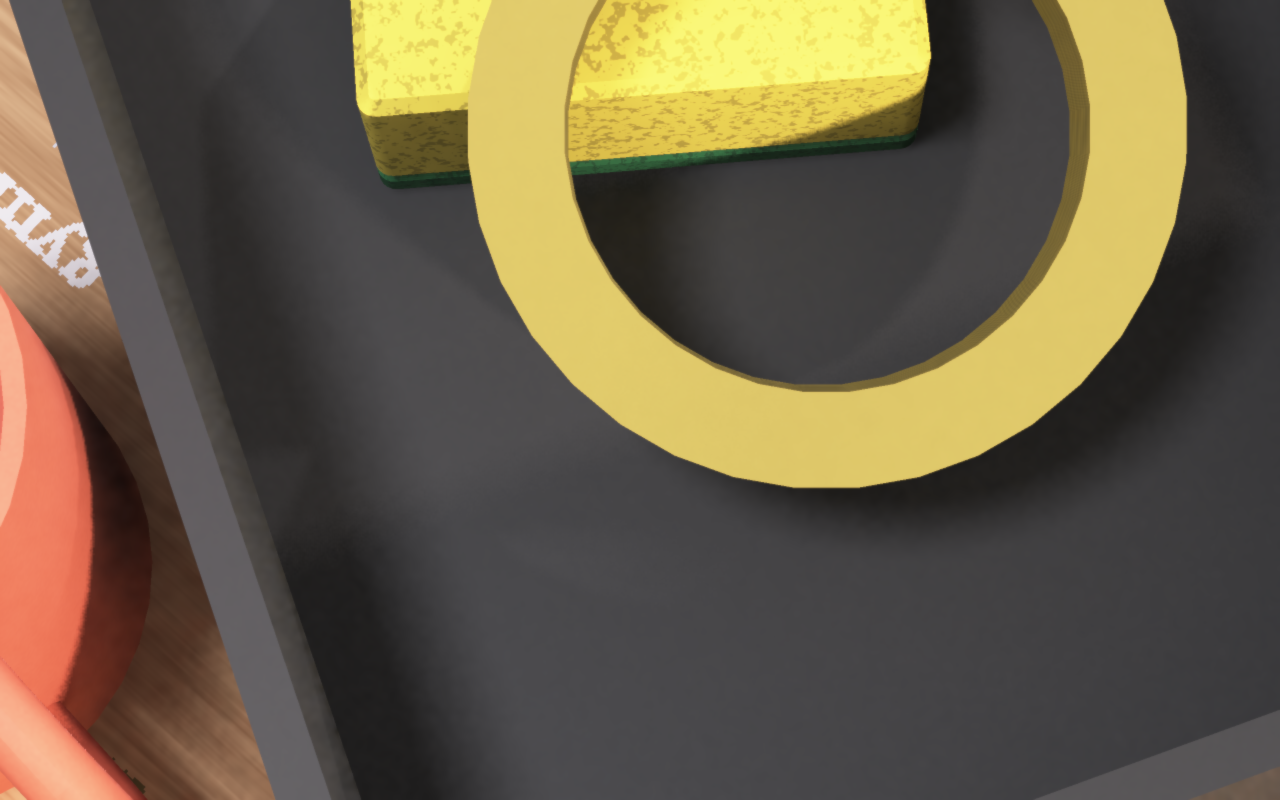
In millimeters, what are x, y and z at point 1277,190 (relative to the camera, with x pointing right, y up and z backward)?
(103, 34, -545)

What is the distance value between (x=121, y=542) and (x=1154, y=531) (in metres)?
0.160

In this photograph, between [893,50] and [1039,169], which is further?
[1039,169]

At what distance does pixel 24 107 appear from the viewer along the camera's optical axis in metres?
0.556

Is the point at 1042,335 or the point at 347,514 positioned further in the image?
the point at 347,514

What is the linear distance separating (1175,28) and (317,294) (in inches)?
5.75

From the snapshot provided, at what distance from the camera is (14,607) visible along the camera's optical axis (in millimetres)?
457

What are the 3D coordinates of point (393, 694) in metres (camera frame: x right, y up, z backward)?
(-0.038, -0.046, -0.528)

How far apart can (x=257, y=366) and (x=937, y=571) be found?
0.371ft

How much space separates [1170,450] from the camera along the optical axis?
0.535 meters

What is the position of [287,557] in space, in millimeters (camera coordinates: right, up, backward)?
(-56, -25, -534)

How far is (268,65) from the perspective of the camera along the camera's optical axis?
554 mm

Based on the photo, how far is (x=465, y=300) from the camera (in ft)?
1.784

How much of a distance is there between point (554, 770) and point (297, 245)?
0.311 feet

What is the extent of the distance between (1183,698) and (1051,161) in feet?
0.293

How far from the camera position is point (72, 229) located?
55.1cm

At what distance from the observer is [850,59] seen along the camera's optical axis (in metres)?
0.511

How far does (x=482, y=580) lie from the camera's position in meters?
0.532

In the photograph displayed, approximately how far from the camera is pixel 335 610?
0.532m

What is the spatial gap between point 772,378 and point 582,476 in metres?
0.034

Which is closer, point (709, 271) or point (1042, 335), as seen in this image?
point (1042, 335)
